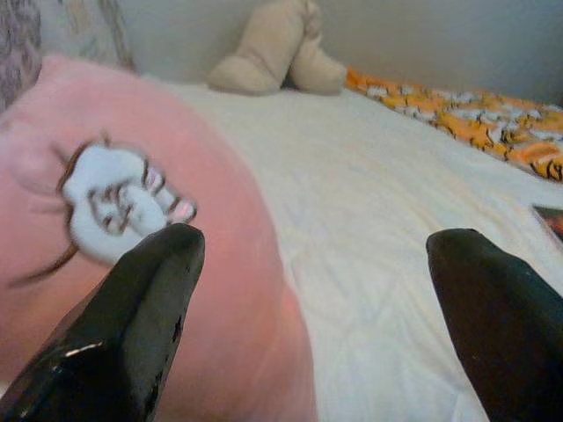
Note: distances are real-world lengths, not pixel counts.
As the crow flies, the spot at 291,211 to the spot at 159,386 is 43 cm.
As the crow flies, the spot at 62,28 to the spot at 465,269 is 58 cm.
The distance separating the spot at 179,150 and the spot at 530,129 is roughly 113 cm.
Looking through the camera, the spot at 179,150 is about 24 cm away.
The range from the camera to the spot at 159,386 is 8 cm.
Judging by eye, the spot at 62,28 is 48 cm from the camera.
